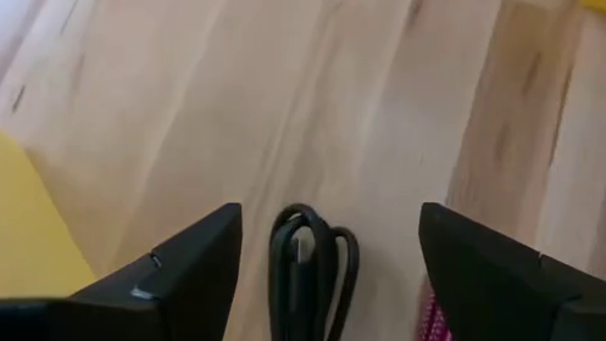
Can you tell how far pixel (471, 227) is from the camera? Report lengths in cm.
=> 8.8 cm
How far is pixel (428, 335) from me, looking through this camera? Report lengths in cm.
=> 17.7 cm
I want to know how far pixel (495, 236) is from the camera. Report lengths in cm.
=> 8.3 cm
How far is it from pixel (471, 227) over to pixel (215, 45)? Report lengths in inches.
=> 6.3 in
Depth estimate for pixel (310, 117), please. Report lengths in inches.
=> 7.7 in
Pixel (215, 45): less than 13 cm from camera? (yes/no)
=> no
